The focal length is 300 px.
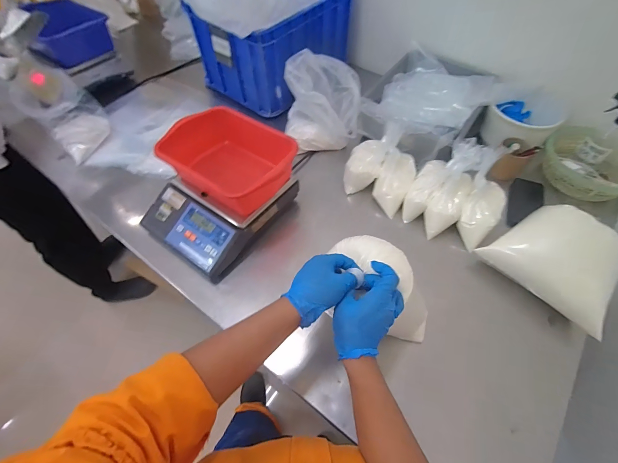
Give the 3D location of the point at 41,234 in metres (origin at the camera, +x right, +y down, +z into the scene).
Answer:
(-1.100, 0.013, 1.261)

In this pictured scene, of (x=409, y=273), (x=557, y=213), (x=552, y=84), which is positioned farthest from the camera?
(x=552, y=84)

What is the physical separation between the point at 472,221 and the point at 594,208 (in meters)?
0.418

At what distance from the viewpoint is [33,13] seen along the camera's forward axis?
2.833 ft

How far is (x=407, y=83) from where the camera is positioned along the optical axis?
0.925 meters

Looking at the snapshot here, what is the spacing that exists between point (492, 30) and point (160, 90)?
47.59 inches

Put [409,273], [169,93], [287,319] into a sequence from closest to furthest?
1. [287,319]
2. [409,273]
3. [169,93]

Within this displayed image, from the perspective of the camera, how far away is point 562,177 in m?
0.799

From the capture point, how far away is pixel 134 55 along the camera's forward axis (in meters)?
1.573

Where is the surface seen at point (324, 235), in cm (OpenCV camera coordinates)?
(4.4, 1.1, 78.8)

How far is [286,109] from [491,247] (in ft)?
2.531

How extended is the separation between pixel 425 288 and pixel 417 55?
81.1 centimetres

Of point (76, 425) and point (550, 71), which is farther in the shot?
point (550, 71)

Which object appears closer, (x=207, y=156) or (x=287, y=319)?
(x=287, y=319)

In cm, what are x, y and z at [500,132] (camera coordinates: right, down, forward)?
(55.6, -28.4, 85.0)

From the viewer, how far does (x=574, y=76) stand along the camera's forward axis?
828mm

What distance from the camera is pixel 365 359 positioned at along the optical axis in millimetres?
404

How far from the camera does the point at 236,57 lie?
0.943 metres

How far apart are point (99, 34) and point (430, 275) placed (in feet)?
4.353

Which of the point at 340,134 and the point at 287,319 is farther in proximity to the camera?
the point at 340,134

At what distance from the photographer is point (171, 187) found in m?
0.746

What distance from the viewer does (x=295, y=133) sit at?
0.916m

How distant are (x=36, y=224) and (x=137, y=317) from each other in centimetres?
71.4
